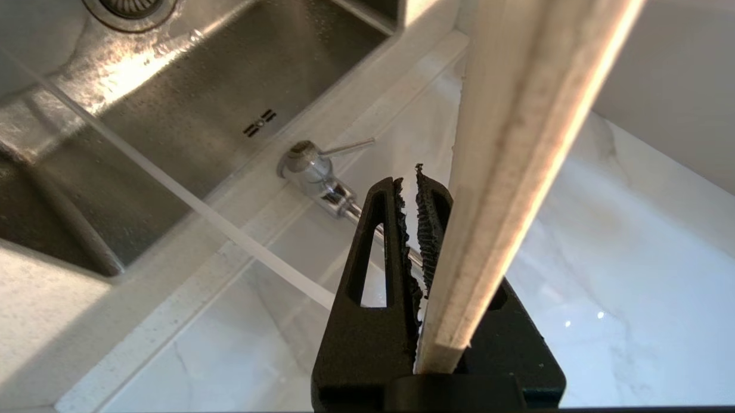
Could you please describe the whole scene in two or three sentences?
A black gripper with jagged inner edges is seen close up, with a long, pale, flat-edged object between its jaws. Behind it are a metal sink, a shiny metal faucet with a lever, and a pale speckled counter. White, marble-look surfaces with faint veining fill much of the rest of the view.
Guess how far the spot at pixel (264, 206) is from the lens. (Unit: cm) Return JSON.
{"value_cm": 61}
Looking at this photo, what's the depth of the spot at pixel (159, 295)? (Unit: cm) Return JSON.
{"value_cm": 50}
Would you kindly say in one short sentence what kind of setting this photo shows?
It shows a sink area with a pale counter, like one in a kitchen.
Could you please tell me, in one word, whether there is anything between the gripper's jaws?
Yes
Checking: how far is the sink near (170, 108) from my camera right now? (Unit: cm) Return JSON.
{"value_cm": 53}
